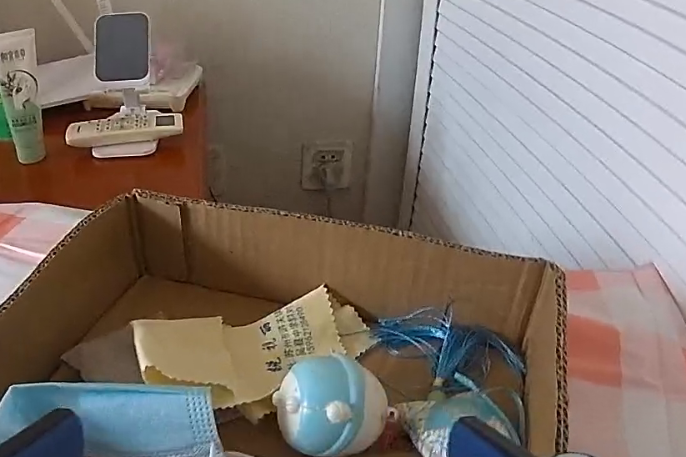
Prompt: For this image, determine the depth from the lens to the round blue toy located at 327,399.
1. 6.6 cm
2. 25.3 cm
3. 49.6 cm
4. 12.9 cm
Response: 2. 25.3 cm

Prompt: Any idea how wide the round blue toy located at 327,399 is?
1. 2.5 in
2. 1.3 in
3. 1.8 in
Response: 3. 1.8 in

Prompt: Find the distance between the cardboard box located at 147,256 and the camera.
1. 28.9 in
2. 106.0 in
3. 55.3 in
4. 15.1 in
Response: 4. 15.1 in

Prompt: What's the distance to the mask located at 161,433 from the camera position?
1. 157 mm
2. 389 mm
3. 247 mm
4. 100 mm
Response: 3. 247 mm

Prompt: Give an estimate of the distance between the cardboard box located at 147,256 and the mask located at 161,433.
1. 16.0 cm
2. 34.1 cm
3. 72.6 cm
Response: 1. 16.0 cm

